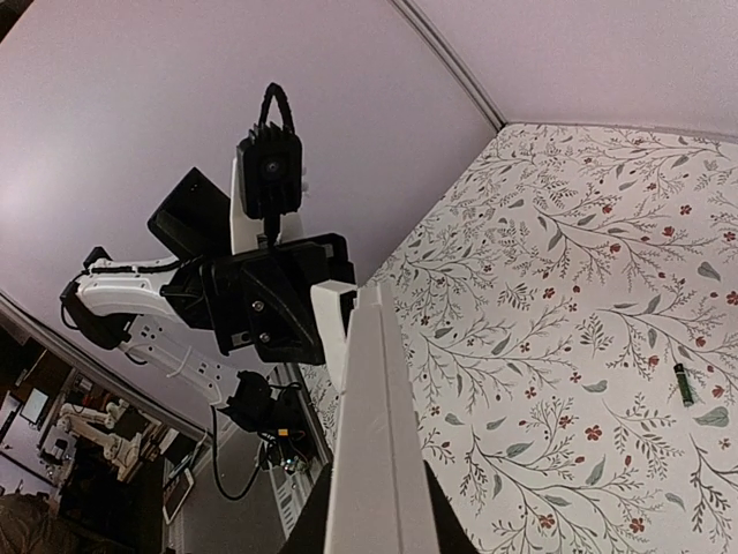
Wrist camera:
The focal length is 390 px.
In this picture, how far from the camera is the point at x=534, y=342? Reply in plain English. The point at x=534, y=342 sits 0.441 m from the camera.
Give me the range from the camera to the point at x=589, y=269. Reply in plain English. Measured from the camera, the point at x=589, y=269 is 0.440 m away.
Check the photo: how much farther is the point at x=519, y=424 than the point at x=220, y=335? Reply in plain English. Measured from the camera, the point at x=519, y=424 sits behind the point at x=220, y=335 by 0.139 m.
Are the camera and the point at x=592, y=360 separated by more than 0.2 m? Yep.
